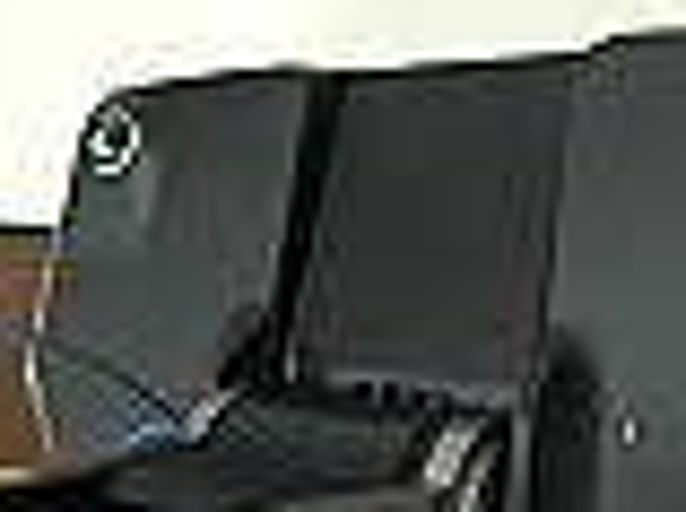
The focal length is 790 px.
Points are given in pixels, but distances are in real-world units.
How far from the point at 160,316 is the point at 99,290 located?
0.232ft

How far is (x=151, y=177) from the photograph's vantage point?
0.626 metres

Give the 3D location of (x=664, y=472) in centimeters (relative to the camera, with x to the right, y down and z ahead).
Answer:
(16.7, 11.3, 39.2)

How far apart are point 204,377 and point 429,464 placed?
231mm

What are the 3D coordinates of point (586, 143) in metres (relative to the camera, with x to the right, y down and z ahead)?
(0.142, -0.066, 0.455)

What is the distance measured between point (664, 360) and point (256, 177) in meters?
0.309

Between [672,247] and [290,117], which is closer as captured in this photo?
[672,247]

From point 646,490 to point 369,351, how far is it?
20.3 cm

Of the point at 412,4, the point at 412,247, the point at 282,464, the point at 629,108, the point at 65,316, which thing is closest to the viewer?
the point at 282,464

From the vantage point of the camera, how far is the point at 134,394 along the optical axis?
57.9 centimetres

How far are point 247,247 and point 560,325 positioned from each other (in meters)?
0.233

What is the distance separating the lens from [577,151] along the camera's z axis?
45.7 centimetres

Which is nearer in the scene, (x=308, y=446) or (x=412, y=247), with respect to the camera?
(x=308, y=446)

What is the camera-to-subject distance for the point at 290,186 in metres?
0.560

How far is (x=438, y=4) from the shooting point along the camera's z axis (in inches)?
32.27

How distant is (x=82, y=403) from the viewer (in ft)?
1.991

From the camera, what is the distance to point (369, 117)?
0.591 metres

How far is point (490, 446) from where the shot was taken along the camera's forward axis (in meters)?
0.378

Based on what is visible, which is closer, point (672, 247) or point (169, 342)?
point (672, 247)

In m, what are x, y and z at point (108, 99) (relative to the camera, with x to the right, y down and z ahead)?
(-0.190, -0.127, 0.662)

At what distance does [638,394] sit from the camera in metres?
0.407

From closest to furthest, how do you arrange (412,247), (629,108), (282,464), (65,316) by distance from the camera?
(282,464)
(629,108)
(412,247)
(65,316)

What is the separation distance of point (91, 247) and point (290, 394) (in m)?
0.274
